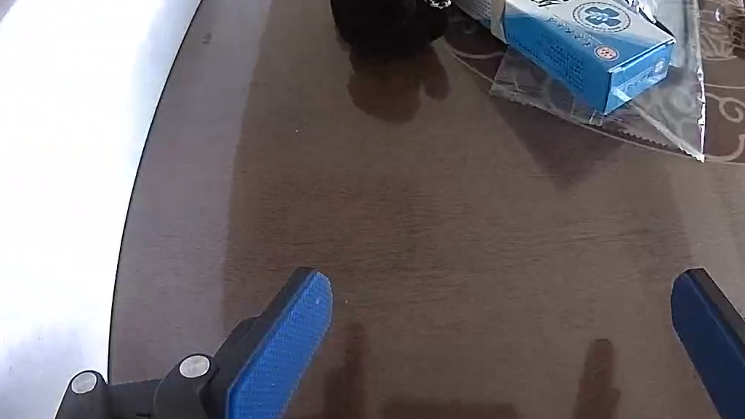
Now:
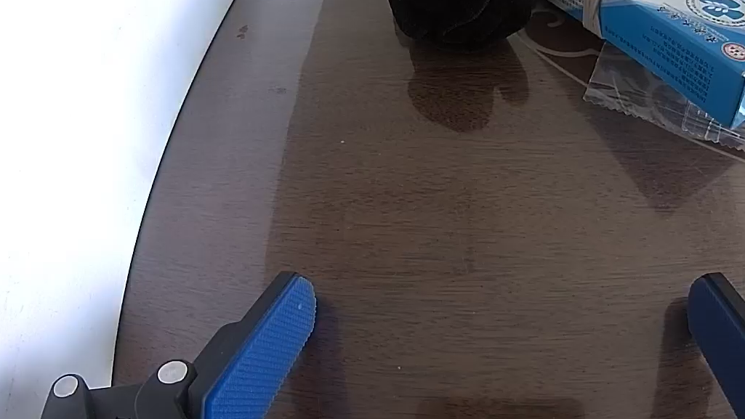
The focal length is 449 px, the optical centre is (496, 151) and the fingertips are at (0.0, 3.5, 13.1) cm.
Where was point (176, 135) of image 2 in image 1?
[152, 134]
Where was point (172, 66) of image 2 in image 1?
[147, 73]
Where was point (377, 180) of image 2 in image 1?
[324, 170]
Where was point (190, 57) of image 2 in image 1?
[162, 62]
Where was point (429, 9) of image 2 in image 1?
[365, 23]
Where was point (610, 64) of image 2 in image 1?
[512, 64]
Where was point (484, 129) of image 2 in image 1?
[412, 121]
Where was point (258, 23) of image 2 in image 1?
[218, 30]
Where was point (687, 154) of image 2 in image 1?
[579, 137]
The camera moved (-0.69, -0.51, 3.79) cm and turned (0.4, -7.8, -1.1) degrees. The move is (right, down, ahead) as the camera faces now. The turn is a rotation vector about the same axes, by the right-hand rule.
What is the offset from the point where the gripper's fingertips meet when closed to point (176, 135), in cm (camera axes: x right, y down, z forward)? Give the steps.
Same point in image 1: (152, 134)
Lens distortion: too large to triangulate
Depth ≈ 15.3 cm
Right of the camera ≈ -13.4 cm
Down from the camera ≈ -0.7 cm
Offset = (right, down, depth) - fingertips = (-13.4, -0.7, 15.3) - (0.0, 3.5, 13.1) = (-13.4, -4.2, 2.2) cm
Between the fingers? no
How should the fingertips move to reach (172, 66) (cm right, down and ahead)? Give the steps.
Same point in image 1: (147, 73)
Lens distortion: too large to triangulate
Depth ≈ 15.3 cm
Right of the camera ≈ -13.8 cm
Down from the camera ≈ -3.6 cm
Offset = (right, down, depth) - fingertips = (-13.8, -3.6, 15.3) - (0.0, 3.5, 13.1) = (-13.8, -7.1, 2.2) cm
Between the fingers? no
